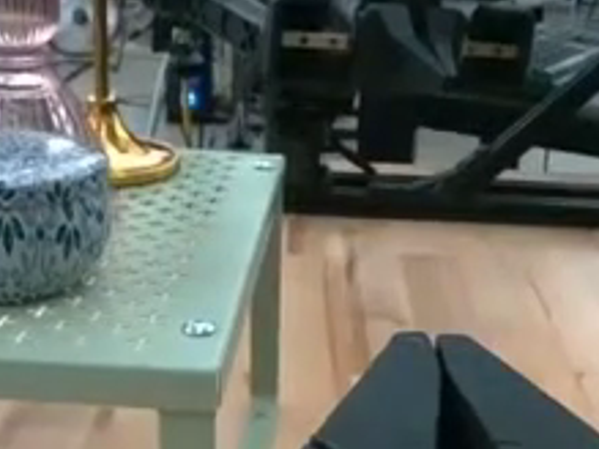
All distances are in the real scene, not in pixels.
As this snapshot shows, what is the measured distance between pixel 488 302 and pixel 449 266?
0.205 ft

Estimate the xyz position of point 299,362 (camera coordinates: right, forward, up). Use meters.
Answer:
(0.001, 0.482, -0.075)

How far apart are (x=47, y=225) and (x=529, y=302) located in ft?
1.224

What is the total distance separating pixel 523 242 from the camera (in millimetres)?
659

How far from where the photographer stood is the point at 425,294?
0.570 meters

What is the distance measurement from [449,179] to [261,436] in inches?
14.52

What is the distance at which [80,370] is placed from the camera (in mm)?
231

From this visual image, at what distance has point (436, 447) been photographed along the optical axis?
0.076m

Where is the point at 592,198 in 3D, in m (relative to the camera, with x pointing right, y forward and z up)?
(0.241, 0.713, 0.021)

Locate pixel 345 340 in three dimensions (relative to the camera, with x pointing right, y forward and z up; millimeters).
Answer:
(28, 507, -66)

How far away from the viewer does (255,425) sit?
41.5cm

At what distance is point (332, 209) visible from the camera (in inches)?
27.49

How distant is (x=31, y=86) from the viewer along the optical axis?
0.362m

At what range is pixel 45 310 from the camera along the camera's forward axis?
26.5 centimetres

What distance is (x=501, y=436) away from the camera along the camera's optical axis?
3.01 inches

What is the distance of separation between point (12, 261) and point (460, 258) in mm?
417
